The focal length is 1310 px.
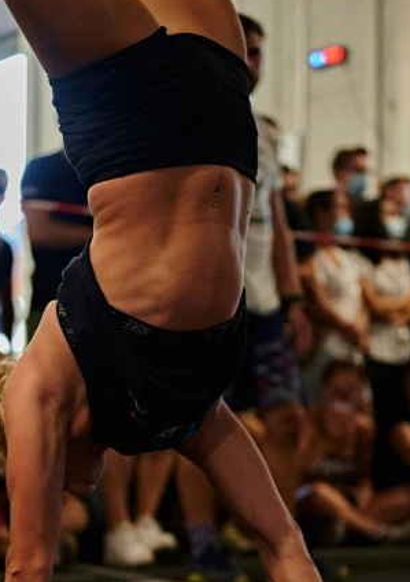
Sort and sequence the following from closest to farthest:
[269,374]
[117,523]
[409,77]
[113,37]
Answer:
[113,37] < [269,374] < [117,523] < [409,77]

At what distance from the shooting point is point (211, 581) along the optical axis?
4.55m

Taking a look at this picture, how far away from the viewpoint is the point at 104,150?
6.99ft

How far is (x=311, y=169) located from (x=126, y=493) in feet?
17.0

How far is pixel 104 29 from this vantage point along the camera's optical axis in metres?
2.01

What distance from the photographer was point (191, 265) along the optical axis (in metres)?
2.15

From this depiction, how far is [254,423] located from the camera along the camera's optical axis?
5.80 m

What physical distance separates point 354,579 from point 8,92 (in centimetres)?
993

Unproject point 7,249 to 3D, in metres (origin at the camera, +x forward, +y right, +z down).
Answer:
(6.38, -0.96, -0.20)

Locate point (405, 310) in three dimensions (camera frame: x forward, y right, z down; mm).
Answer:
(6817, 1041, 104)

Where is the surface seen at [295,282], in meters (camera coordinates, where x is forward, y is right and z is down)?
(4.83, 0.33, -0.03)

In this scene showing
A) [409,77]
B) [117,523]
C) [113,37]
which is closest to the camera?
[113,37]

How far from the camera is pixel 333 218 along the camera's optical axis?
6.83m

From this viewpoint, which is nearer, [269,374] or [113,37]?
[113,37]

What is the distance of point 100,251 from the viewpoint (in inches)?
86.3

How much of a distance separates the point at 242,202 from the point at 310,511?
13.2 feet

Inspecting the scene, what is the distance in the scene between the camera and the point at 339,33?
10.0m

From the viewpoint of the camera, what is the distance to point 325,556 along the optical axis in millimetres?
5657

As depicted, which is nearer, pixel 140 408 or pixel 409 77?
pixel 140 408

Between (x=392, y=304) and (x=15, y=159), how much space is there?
7.14 meters

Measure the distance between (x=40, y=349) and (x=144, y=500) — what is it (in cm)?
345

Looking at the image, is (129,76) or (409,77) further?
(409,77)

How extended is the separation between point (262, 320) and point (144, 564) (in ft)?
3.97
